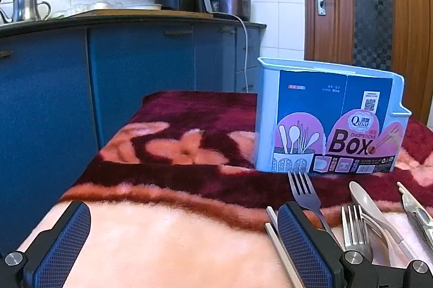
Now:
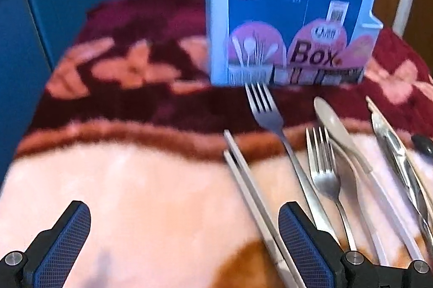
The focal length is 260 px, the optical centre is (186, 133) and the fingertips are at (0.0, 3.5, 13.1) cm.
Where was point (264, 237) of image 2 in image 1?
out of view
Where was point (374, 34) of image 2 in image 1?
[403, 121]
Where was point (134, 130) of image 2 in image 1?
[183, 198]
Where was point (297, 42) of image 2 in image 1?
[336, 131]
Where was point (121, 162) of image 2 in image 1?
[166, 222]
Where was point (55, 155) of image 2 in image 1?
[101, 206]
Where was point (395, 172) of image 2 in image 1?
[425, 242]
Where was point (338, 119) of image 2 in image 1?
[371, 200]
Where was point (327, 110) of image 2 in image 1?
[361, 191]
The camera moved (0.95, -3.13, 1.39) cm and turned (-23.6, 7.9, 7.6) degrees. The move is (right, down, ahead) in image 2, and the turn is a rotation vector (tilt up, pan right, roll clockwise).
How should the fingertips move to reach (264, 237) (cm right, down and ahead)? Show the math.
Same point in image 1: out of view, so can't triangulate
Depth by eye ≈ 14.4 cm
Right of the camera ≈ 4.8 cm
Down from the camera ≈ 6.3 cm
Offset = (right, down, depth) − fingertips = (4.8, 6.3, 14.4) − (0.0, 3.5, 13.1) = (4.8, 2.8, 1.3) cm
Between the fingers? no
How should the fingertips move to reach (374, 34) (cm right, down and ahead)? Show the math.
Same point in image 1: (403, 121)
Lens distortion: too large to triangulate
Depth by eye ≈ 20.3 cm
Right of the camera ≈ 19.6 cm
Down from the camera ≈ -10.3 cm
Offset = (right, down, depth) − fingertips = (19.6, -10.3, 20.3) − (0.0, 3.5, 13.1) = (19.6, -13.8, 7.2) cm
Between the fingers? no
